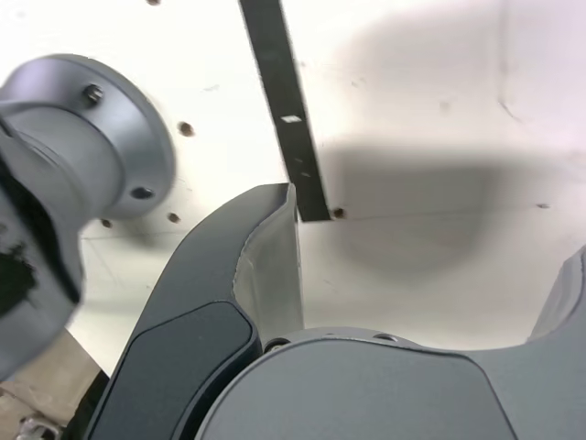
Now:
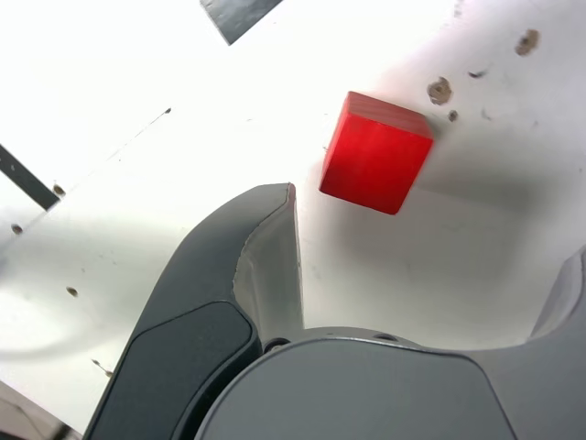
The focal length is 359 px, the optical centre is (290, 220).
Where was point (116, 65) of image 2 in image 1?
[536, 150]
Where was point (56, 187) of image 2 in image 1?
[339, 210]
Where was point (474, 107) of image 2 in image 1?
out of view
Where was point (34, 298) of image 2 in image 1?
hidden
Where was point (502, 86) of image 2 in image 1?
out of view
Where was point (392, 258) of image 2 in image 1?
out of view
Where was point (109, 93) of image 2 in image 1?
[499, 166]
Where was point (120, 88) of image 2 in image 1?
[516, 168]
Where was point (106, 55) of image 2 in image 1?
[537, 138]
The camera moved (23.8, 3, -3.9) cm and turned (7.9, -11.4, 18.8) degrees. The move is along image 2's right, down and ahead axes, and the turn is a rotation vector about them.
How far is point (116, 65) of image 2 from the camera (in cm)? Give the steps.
Same point in image 1: (536, 150)
Lens distortion: small
Corrected for the turn = (536, 150) rotated by (-7.9, 11.4, -18.8) degrees = (611, 95)
Disparity in x = 611 - 116 = 495 px
Pixels from centre = 611 - 290 = 321 px
Depth = (focal length × move right - pixels from centre × move ahead) / disparity = (359 × 23.8 - 321 × (-3.9)) / 495 = (8544.2 - (-1251.9)) / 495 = 9796.1 / 495 = 19.8 cm
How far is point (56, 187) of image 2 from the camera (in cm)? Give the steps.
Same point in image 1: (339, 210)
Lens distortion: small
Corrected for the turn = (339, 210) rotated by (-7.9, 11.4, -18.8) degrees = (416, 231)
Disparity in x = 416 - 56 = 360 px
Pixels from centre = 416 - 290 = 126 px
Depth = (focal length × move right - pixels from centre × move ahead) / disparity = (359 × 23.8 - 126 × (-3.9)) / 360 = (8544.2 - (-491.4)) / 360 = 9035.6 / 360 = 25.1 cm
